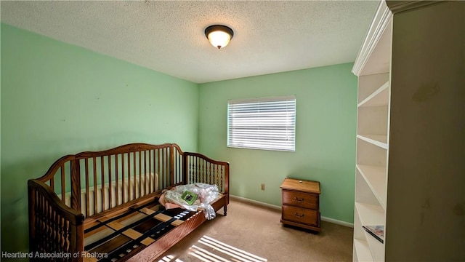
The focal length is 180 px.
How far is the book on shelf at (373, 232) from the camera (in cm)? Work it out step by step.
Edges: (362, 227), (384, 227)
Real size ≈ 14.2 cm
Size in pixels = 384 - 362 = 22 px
Depth = focal length × real size / size in pixels = 180 × 14.2 / 22 = 116.2 cm
